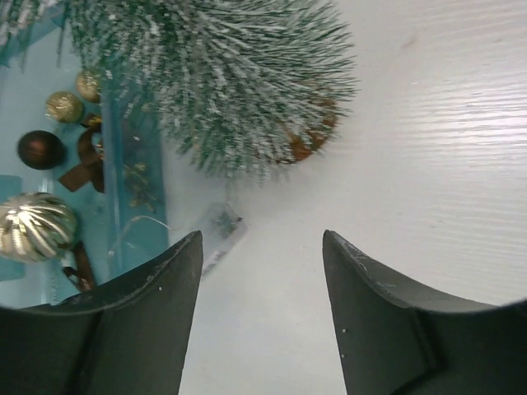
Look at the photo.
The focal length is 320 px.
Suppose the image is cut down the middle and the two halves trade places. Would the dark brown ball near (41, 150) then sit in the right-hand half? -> Yes
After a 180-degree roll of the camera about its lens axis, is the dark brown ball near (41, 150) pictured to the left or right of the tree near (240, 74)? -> Right
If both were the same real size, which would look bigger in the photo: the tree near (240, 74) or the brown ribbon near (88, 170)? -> The tree
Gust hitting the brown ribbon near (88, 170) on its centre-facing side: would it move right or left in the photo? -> Left
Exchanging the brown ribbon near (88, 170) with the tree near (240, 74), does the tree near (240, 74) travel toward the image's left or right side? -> Left
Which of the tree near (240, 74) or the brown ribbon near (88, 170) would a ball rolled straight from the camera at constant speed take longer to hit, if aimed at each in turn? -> The brown ribbon
